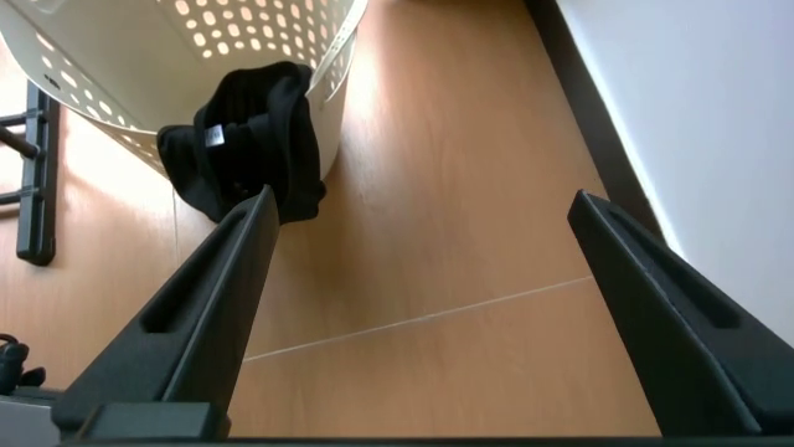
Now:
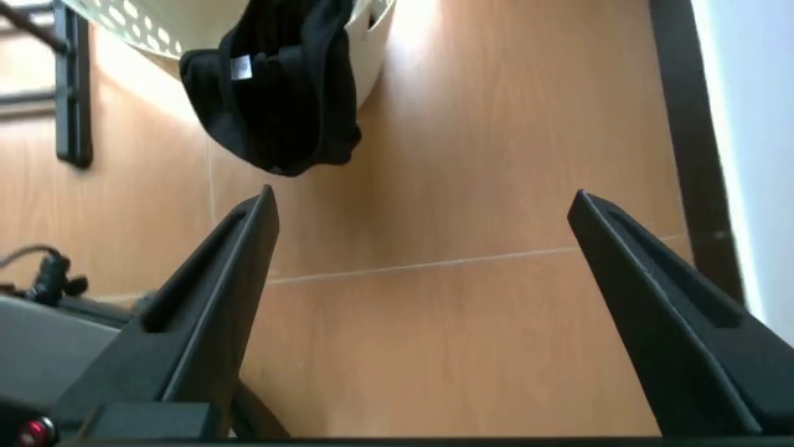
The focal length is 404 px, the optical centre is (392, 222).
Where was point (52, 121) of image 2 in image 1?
[15, 221]
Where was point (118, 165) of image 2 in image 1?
[81, 259]
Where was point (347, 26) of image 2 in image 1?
[308, 94]
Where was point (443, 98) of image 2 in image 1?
[397, 169]
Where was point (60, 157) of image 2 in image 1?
[19, 255]
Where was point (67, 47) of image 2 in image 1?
[37, 152]
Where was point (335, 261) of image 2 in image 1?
[309, 330]
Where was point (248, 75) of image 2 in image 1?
[221, 141]
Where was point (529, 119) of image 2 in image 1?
[476, 180]
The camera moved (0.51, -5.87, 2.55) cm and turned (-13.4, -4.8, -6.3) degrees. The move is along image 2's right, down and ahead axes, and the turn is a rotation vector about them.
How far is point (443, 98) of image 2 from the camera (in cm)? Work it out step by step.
In image 1: (397, 169)
Lens distortion: small
With the camera's turn undone = (397, 169) rotated by (13.4, 4.8, 6.3) degrees = (444, 70)
Parallax in y = 70 - 98 = -28 px
Pixels from centre = 70 - 222 = -152 px
Depth = (focal length * move down - pixels from centre * move ahead) / parallax = (404 * (-5.87) - (-152) * 2.55) / (-28) = (-2371.48 - (-387.6)) / (-28) = -1983.88 / (-28) = 70.9 cm
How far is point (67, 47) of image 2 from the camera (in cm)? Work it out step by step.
In image 1: (37, 152)
Lens distortion: small
With the camera's turn undone = (37, 152) rotated by (13.4, 4.8, 6.3) degrees = (83, 19)
Parallax in y = 19 - 47 = -28 px
Pixels from centre = 19 - 222 = -203 px
Depth = (focal length * move down - pixels from centre * move ahead) / parallax = (404 * (-5.87) - (-203) * 2.55) / (-28) = (-2371.48 - (-517.65)) / (-28) = -1853.83 / (-28) = 66.2 cm
